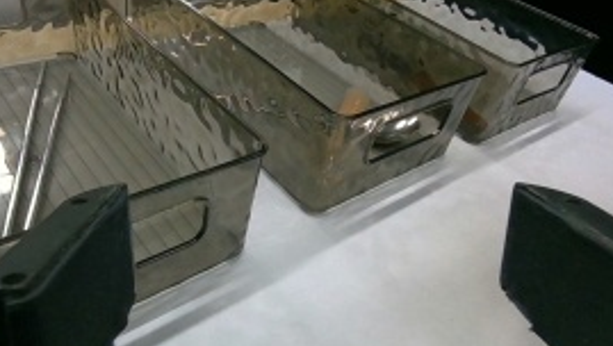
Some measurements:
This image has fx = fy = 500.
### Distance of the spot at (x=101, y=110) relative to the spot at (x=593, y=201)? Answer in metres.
My estimate is 0.384 metres.

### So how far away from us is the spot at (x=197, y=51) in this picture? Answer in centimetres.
That's 35.9 centimetres.

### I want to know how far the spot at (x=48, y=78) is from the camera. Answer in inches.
I'd say 14.7 inches.

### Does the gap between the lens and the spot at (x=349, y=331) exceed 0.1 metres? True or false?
true

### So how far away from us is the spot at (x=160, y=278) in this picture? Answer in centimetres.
About 24.1 centimetres from the camera.

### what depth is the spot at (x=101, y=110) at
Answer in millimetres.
357 millimetres.

